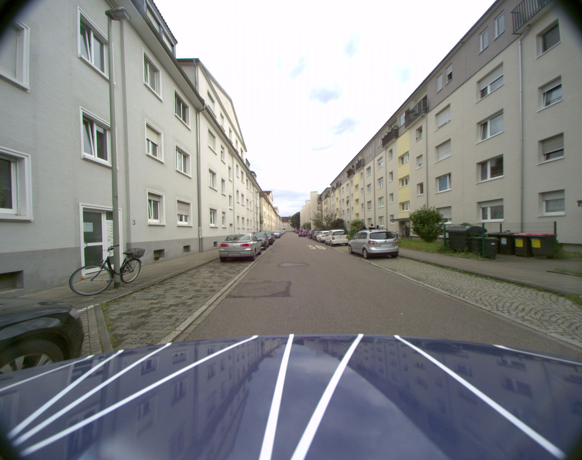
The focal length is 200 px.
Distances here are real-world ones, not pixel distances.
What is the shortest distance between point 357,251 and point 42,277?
40.7 ft

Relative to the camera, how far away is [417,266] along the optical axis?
904 centimetres

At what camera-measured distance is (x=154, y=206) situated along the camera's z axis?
33.1 feet

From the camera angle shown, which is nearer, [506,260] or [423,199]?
[506,260]

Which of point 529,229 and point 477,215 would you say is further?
point 477,215

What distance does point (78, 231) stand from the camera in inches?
243

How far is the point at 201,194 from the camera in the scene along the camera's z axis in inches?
561

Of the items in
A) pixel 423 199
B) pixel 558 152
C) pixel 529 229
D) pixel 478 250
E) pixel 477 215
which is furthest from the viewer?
pixel 423 199

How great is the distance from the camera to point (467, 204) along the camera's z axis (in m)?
15.0

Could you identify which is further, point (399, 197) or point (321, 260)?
point (399, 197)

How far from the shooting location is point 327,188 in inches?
2713

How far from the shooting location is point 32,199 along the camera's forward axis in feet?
16.4

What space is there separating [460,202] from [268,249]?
15540mm

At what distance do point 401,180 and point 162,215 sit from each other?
24383mm

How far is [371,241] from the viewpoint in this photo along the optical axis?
10.7 m

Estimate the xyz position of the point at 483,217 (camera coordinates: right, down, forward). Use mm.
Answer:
(13300, -1019, 14187)

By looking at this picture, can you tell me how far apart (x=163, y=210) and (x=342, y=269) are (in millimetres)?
9081

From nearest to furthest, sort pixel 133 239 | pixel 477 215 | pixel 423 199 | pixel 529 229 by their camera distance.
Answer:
pixel 133 239, pixel 529 229, pixel 477 215, pixel 423 199

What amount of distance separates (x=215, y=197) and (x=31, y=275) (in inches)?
501

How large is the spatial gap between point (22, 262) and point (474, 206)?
70.7 ft

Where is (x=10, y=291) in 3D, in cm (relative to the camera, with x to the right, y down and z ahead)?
(-643, 135, 466)

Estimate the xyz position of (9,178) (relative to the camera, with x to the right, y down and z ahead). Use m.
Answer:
(-6.53, -1.24, 4.72)

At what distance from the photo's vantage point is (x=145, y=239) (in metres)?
8.85
